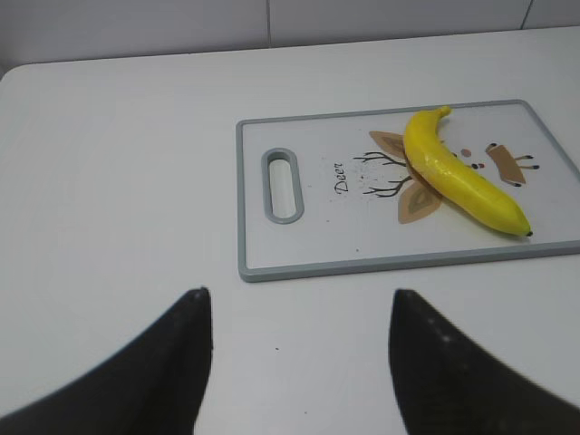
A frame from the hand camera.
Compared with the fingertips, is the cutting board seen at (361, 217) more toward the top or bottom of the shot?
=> top
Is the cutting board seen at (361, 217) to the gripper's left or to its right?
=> right
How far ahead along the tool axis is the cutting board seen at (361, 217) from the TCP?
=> 31.4 centimeters
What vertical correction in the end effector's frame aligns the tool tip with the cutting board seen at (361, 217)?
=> down: 9.7 centimeters
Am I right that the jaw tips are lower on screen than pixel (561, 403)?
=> no
